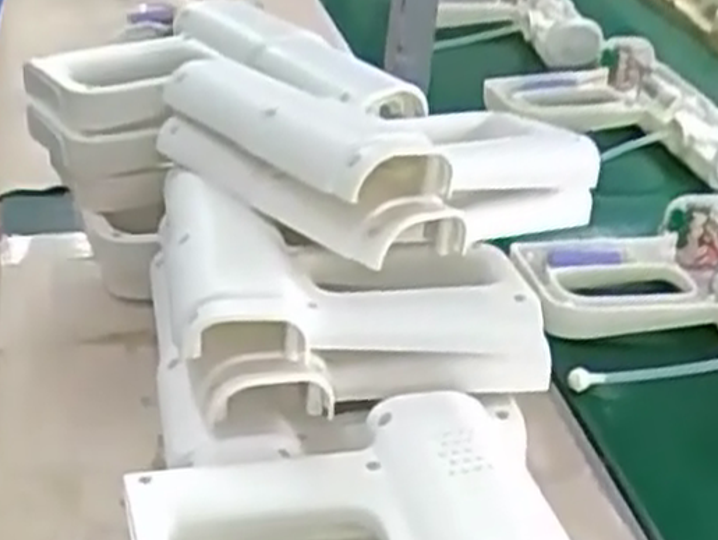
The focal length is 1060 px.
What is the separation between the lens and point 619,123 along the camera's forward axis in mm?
991

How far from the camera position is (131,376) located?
633mm

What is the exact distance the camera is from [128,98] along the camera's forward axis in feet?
2.17

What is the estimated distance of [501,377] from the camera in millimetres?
544

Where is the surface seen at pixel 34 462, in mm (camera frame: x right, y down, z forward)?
(-184, 109, 586)

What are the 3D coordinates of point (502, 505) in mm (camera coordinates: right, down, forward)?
(61, 101, 451)

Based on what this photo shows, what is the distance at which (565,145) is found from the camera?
2.045 ft

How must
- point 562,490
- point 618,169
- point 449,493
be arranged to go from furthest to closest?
point 618,169
point 562,490
point 449,493

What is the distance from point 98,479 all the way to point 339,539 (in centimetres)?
15.6

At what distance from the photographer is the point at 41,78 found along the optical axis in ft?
2.16

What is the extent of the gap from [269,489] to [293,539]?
2.8 cm

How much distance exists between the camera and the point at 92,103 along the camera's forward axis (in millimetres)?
660

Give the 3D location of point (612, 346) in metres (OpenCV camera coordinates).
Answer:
(0.166, 0.051, 0.702)

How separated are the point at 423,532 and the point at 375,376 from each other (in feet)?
0.34

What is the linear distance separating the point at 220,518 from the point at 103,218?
292 millimetres

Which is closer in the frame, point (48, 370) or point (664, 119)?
point (48, 370)

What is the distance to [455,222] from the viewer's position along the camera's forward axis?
56.0 centimetres

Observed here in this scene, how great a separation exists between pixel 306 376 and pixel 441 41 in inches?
27.52

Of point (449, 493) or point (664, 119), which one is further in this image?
point (664, 119)

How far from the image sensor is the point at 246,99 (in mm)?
616

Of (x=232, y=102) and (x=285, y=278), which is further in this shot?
(x=232, y=102)

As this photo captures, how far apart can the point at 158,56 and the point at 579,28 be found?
531 millimetres

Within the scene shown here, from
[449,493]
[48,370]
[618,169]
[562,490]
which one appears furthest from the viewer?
[618,169]
